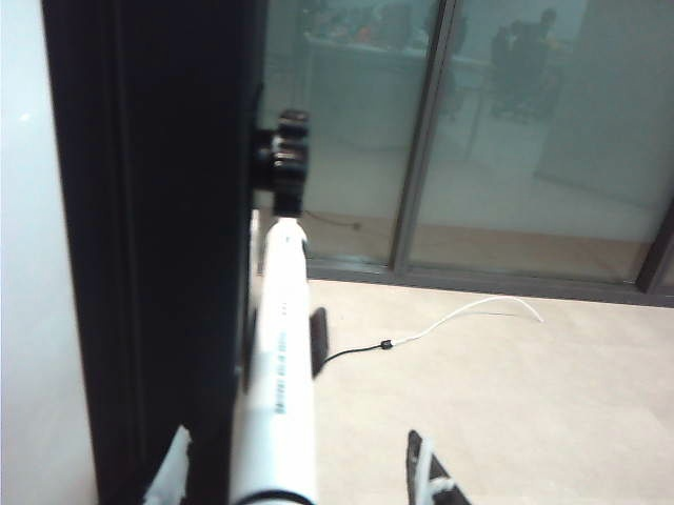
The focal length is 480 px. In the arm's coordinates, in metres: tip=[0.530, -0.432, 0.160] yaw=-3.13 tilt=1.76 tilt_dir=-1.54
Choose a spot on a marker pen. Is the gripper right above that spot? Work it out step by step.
Marker pen: at (279, 359)
Where the gripper would land: (298, 437)
Gap right in the picture ≈ -0.007 m
Gap up in the picture ≈ 0.015 m
Picture right, in the arm's axes = (cos(yaw), sin(yaw)) = (cos(-3.13), sin(-3.13)) = (-1.000, -0.012)
Picture up, in the arm's axes = (-sin(yaw), cos(yaw)) = (0.012, -1.000)
Move = gap right * picture right + gap up * picture up = -0.007 * (-1.000, -0.012) + 0.015 * (0.012, -1.000) = (0.007, -0.015) m
New position = tip + move = (0.530, -0.432) + (0.007, -0.015) = (0.537, -0.447) m
Distance to move = sqrt(0.007^2 + (-0.015)^2) = 0.017 m
Lined up (within 0.02 m)? 0.017 < 0.02, so yes
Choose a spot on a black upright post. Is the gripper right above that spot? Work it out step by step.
Black upright post: at (159, 210)
Where the gripper would land: (298, 437)
Gap right in the picture ≈ -0.031 m
Gap up in the picture ≈ 0.008 m
Picture right, in the arm's axes = (cos(yaw), sin(yaw)) = (cos(-3.13), sin(-3.13)) = (-1.000, -0.012)
Picture up, in the arm's axes = (-sin(yaw), cos(yaw)) = (0.012, -1.000)
Move = gap right * picture right + gap up * picture up = -0.031 * (-1.000, -0.012) + 0.008 * (0.012, -1.000) = (0.031, -0.008) m
New position = tip + move = (0.530, -0.432) + (0.031, -0.008) = (0.561, -0.440) m
Distance to move = sqrt(0.031^2 + (-0.008)^2) = 0.032 m
Lined up (within 0.02 m)? 0.032 >= 0.02, so no
